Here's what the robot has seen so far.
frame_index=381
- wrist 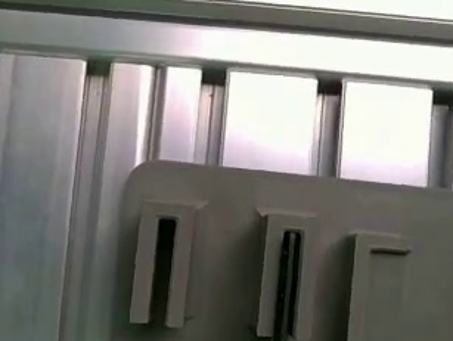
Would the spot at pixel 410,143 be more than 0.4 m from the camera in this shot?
no

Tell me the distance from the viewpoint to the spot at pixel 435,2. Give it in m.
about 0.205 m

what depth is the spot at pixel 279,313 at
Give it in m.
about 0.165 m

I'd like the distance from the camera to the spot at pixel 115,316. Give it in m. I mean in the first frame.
about 0.186 m

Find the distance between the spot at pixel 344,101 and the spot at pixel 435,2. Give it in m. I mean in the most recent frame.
about 0.047 m

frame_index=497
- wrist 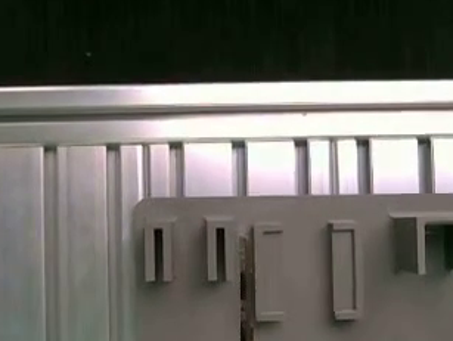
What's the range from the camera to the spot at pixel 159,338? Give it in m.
about 0.352 m

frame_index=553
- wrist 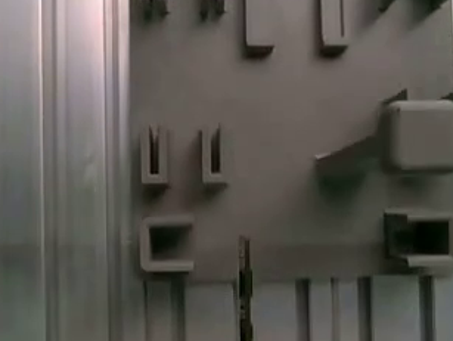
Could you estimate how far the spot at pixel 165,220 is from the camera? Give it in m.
about 0.324 m

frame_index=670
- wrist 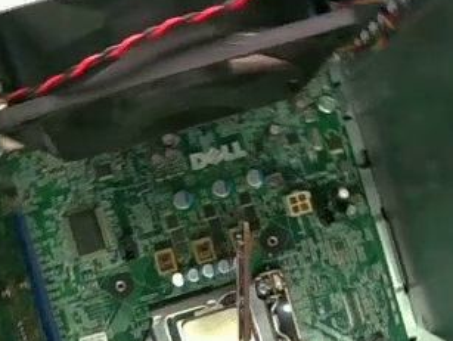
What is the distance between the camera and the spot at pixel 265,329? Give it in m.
about 0.270 m

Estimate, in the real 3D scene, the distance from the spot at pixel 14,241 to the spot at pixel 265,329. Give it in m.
about 0.121 m

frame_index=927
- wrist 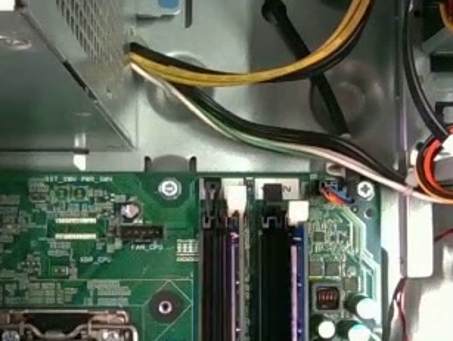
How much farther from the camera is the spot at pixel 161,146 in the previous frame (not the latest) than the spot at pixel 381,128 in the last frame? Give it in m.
0.045 m

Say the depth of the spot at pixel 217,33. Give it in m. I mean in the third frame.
about 0.374 m

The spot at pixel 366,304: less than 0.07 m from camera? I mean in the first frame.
no

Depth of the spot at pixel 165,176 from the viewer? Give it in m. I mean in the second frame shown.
about 0.367 m

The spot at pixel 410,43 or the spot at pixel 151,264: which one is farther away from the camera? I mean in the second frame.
the spot at pixel 410,43

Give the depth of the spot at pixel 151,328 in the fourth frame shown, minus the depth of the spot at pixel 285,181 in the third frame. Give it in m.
-0.100 m

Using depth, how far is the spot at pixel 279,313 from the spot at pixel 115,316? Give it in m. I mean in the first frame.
about 0.055 m

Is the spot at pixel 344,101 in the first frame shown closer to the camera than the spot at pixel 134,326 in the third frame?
yes

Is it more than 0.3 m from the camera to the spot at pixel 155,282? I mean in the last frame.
no

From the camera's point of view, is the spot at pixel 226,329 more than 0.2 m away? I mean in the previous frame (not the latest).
yes

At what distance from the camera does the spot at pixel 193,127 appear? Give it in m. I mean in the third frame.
about 0.368 m

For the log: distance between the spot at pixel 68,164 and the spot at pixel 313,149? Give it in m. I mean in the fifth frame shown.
about 0.091 m

